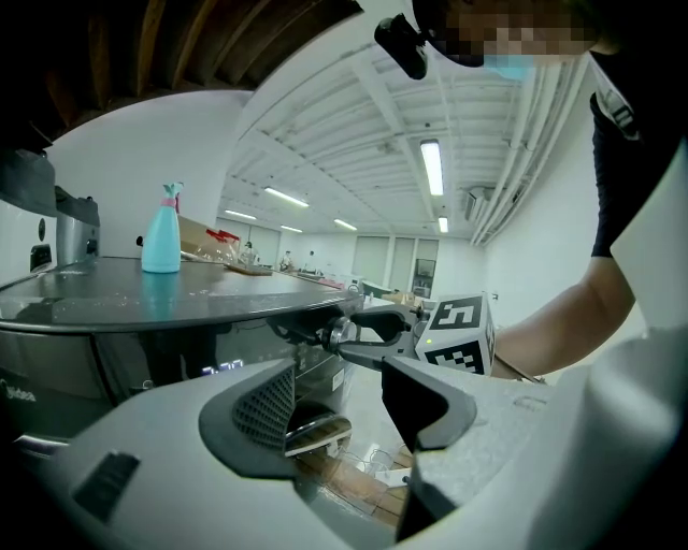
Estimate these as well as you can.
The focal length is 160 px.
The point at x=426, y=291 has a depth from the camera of 482.4 centimetres.
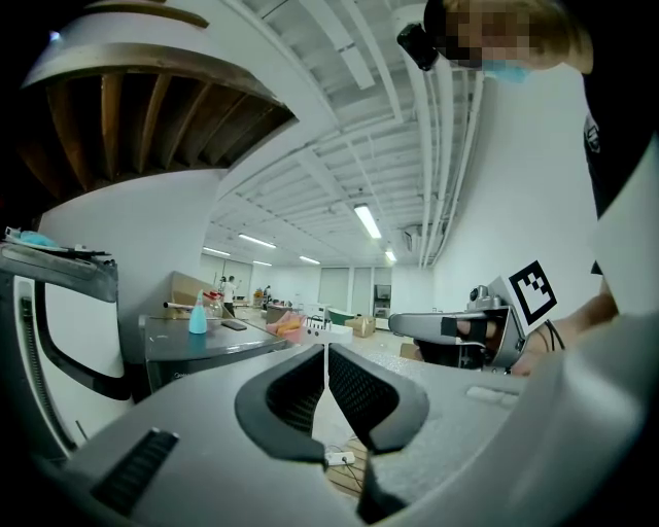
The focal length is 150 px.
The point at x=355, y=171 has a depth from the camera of 187.2 centimetres.
